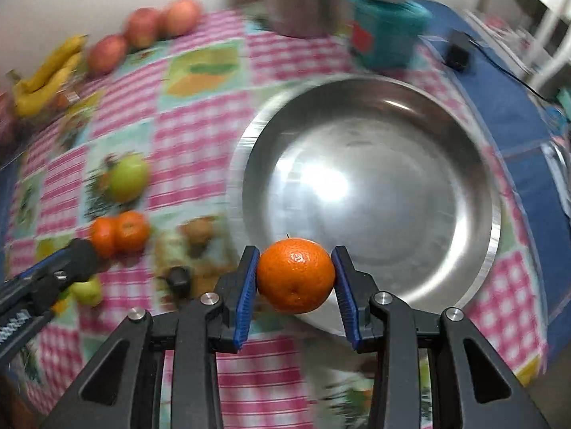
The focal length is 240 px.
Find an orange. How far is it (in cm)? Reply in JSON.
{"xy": [296, 275], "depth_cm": 9.7}
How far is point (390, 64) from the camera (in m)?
0.264
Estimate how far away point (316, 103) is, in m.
0.229
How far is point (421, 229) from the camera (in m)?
0.193
